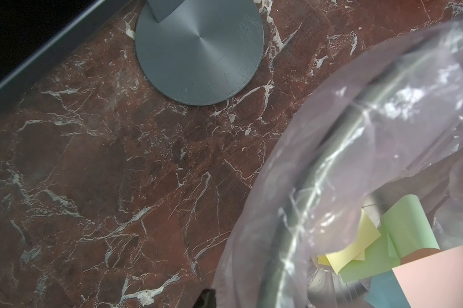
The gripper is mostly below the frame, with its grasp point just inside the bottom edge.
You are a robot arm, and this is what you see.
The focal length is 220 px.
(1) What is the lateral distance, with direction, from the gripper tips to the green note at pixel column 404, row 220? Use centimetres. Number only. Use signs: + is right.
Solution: 15.7
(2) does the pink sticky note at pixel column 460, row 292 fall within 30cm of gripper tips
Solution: Yep.
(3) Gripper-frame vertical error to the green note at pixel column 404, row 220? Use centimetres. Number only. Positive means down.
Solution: 5.1
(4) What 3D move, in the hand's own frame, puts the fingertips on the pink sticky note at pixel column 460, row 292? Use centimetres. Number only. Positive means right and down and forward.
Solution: (17.0, 7.1, 5.3)
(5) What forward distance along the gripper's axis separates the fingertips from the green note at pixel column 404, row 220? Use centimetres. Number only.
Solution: 11.4
